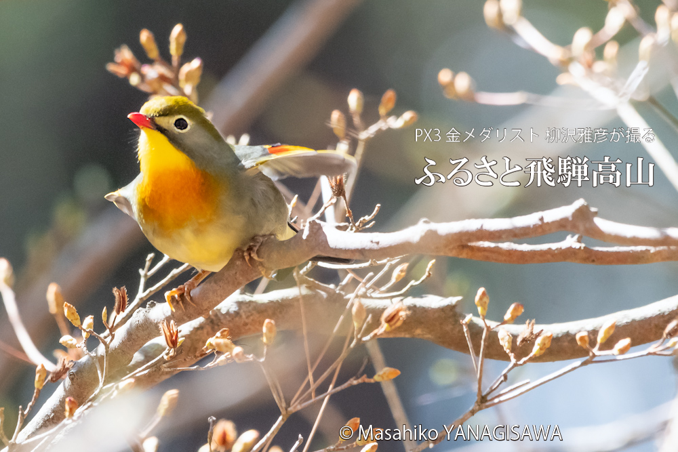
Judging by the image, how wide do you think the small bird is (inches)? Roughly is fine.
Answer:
approximately 4 inches
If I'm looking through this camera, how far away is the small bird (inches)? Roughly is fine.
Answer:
approximately 11 inches
